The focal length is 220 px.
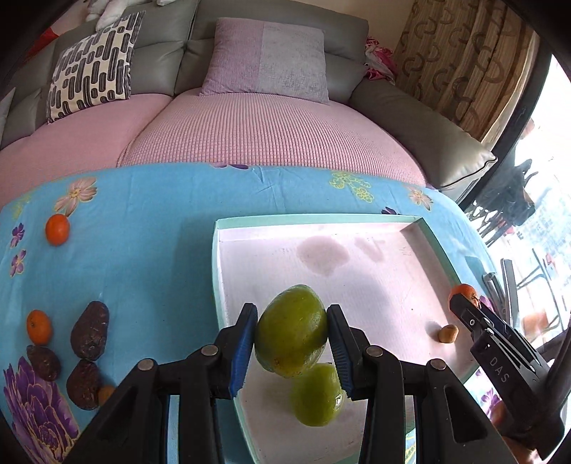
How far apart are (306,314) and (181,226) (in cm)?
17.1

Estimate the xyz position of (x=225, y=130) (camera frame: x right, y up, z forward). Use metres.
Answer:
(-0.118, 0.222, 0.345)

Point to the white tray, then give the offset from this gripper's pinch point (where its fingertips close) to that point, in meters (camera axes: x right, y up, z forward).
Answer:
(375, 278), offset (0.095, 0.005, 0.097)

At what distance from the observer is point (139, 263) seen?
17.5 cm

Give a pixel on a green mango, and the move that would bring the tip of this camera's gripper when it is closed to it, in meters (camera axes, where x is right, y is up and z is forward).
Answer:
(291, 330), offset (0.001, -0.002, -0.033)

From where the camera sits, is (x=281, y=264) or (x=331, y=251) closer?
(x=281, y=264)

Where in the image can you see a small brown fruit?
[106, 394]

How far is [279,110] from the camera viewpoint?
0.437m

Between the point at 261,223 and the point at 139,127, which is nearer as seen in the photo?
the point at 261,223

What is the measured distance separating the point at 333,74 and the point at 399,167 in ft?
1.743

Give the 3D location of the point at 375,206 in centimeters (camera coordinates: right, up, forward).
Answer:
(12.9, 6.8, 30.6)

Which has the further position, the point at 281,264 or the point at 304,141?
the point at 304,141

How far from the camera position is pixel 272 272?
20.4cm

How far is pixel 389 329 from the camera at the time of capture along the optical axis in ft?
0.638

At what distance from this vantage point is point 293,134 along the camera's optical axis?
378 millimetres

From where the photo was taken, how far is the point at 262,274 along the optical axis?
7.88 inches

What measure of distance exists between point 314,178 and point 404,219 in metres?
0.142

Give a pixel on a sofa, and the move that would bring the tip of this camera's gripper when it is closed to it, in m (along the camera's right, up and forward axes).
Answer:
[250, 136], offset (-0.070, 0.241, 0.218)

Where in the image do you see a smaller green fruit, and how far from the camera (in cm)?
[318,396], 11.8 cm

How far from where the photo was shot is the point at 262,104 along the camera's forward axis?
44.5 cm

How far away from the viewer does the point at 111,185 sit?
0.212 m

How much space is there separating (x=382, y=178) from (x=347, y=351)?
14.70 inches
